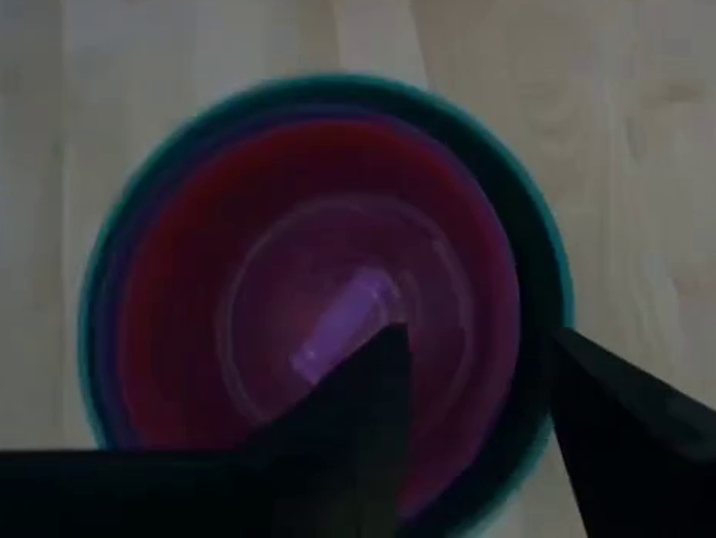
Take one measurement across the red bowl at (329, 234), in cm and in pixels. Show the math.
Real span: about 12.3 cm
Opposite edges: (136, 250), (517, 351)
Span in the image = sqrt((517 - 136)^2 + (351 - 250)^2) = 394 px
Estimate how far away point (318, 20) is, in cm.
29.2
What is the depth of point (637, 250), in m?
0.231
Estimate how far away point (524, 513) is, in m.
0.214
